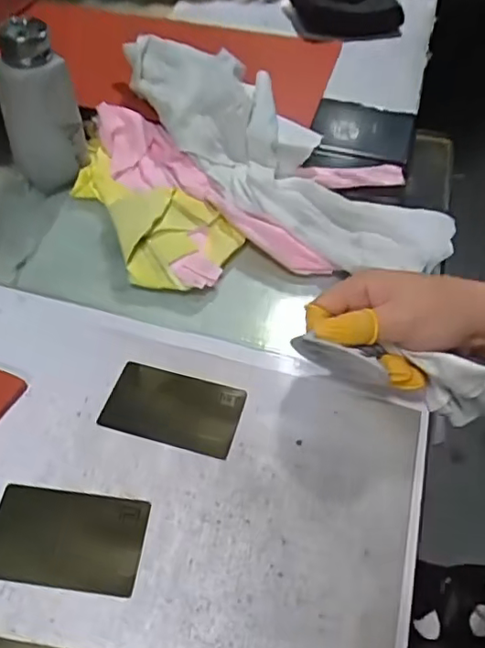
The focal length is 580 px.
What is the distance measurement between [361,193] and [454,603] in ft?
1.12

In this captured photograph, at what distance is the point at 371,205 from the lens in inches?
20.22

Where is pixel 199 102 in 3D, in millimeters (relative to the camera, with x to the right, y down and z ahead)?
(-39, -198, 527)

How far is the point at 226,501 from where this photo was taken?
327 millimetres

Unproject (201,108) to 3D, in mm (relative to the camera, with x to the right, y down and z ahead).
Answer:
(-37, -192, 528)

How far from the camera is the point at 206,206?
0.50 meters

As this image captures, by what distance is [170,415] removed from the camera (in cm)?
36.8

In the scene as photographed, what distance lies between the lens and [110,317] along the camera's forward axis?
0.42m

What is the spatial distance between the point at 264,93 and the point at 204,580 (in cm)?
44.3

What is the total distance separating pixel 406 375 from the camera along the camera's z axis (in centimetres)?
35.2

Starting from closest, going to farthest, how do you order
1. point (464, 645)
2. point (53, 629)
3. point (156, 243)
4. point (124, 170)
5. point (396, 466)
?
1. point (53, 629)
2. point (396, 466)
3. point (464, 645)
4. point (156, 243)
5. point (124, 170)

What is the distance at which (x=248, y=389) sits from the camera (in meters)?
0.38

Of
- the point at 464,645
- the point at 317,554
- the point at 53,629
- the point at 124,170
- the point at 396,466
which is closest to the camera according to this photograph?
the point at 53,629

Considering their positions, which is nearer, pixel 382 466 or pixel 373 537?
pixel 373 537

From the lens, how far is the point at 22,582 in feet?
0.95

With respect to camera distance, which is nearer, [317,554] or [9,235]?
[317,554]

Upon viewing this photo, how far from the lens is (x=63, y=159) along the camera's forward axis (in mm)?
515

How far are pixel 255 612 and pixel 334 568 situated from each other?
4.8cm

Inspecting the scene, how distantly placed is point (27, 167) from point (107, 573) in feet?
1.22

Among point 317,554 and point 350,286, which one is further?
point 350,286

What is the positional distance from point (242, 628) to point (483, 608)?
0.683ft

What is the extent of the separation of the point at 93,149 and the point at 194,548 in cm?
39.4

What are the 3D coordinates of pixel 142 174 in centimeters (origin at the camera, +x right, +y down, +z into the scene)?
(-9.2, -13.6, 53.5)
